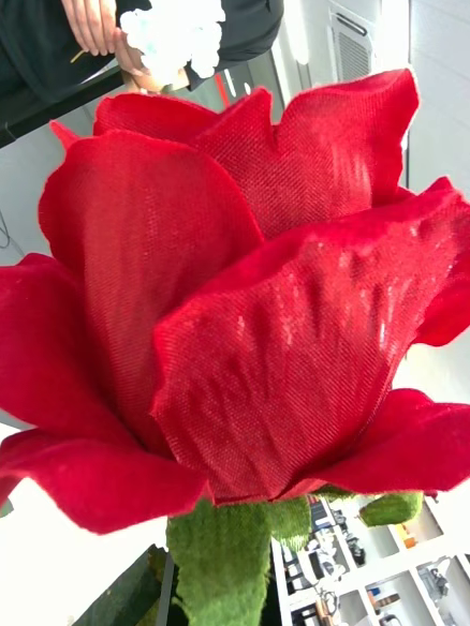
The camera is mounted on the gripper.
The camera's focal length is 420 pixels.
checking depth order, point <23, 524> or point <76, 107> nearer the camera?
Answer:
Point <23, 524>.
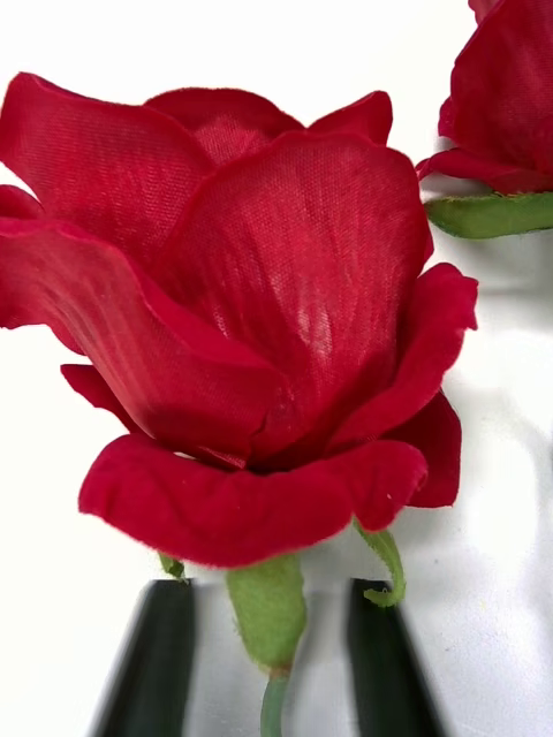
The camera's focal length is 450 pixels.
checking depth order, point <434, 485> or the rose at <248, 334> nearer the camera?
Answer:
The rose at <248, 334>.
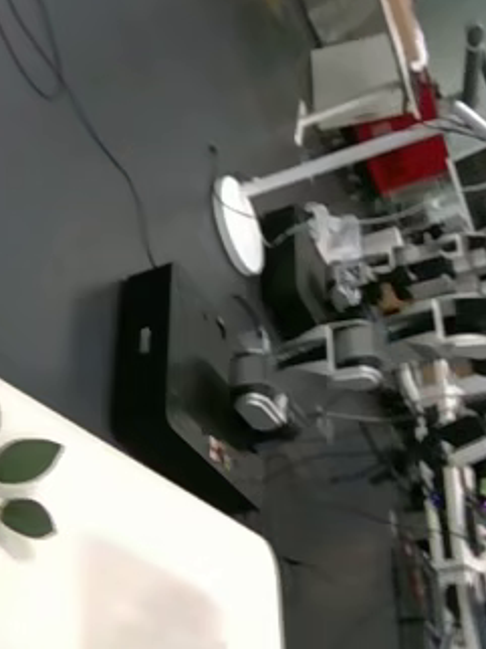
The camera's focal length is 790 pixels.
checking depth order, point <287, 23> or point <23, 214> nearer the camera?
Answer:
Point <23, 214>.
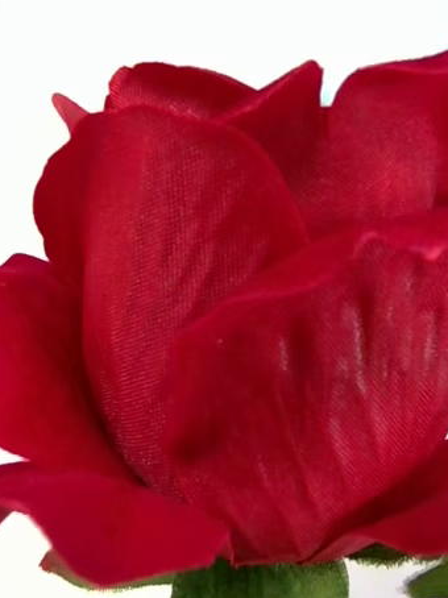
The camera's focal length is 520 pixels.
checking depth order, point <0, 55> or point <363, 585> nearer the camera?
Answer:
Point <363, 585>.
